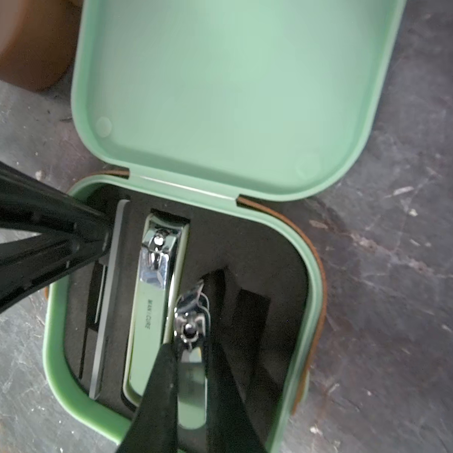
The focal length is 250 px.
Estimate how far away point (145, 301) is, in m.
0.11
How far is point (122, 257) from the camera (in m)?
0.11
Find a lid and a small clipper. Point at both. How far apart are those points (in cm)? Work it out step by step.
Lid: pixel (225, 93), depth ≈ 9.4 cm
Small clipper: pixel (164, 233), depth ≈ 10.0 cm
Difference across the image ≈ 5.4 cm
Depth difference = 10.0 - 9.4 = 0.6 cm
Straight-line distance = √(difference across the image² + depth difference²) = √(5.4² + 0.6²) = 5.4 cm
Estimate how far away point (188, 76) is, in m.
0.10
